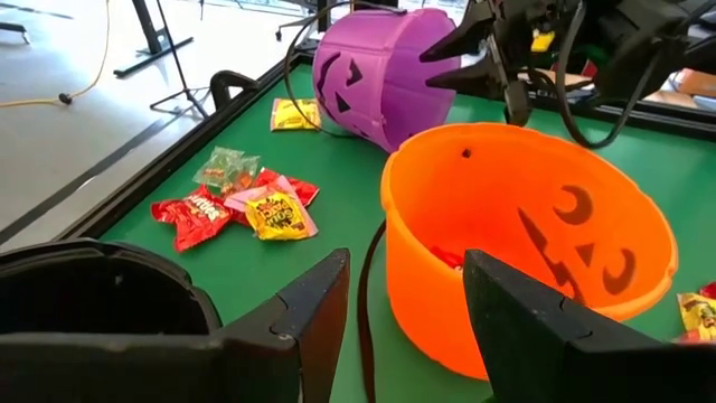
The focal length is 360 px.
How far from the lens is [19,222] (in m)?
1.492

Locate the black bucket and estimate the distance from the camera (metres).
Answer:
[91,302], 0.206 metres

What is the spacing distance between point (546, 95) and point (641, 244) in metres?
0.430

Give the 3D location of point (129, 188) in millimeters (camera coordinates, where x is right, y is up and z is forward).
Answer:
(-257, 18, 398)

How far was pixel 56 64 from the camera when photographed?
8.254 ft

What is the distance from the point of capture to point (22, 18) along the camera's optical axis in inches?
120.52

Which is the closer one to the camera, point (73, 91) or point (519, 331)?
point (519, 331)

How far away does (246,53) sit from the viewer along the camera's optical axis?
2.800m

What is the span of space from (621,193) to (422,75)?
315mm

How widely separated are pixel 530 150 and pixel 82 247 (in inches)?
12.14

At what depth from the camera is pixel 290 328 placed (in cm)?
6.1

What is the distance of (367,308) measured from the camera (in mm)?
322

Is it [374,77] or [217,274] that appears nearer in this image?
[217,274]

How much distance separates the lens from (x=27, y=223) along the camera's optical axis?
1489 mm

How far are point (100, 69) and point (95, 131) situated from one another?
805mm

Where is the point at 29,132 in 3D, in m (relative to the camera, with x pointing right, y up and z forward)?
(-1.790, 0.389, 1.935)

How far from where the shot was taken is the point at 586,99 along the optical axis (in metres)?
0.570

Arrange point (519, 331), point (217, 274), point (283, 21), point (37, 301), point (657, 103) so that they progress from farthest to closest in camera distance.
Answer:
point (283, 21), point (657, 103), point (217, 274), point (37, 301), point (519, 331)
